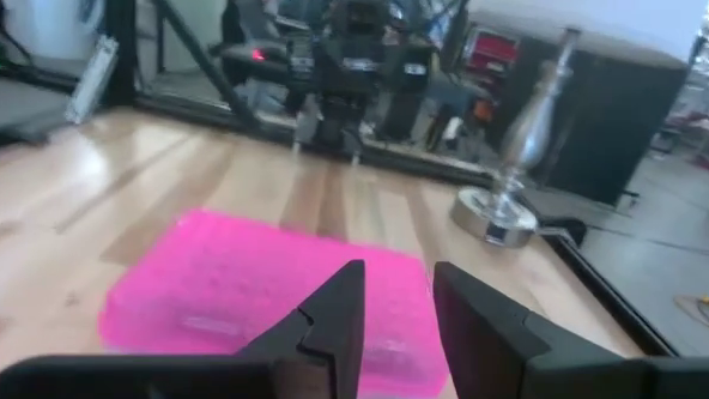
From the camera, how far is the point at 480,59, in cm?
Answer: 424 cm
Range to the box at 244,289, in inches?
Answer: 10 in
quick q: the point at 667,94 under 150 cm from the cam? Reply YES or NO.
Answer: NO
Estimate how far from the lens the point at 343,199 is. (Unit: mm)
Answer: 560 mm
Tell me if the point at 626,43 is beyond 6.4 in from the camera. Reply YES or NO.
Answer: YES
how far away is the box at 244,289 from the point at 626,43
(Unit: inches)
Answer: 17 in
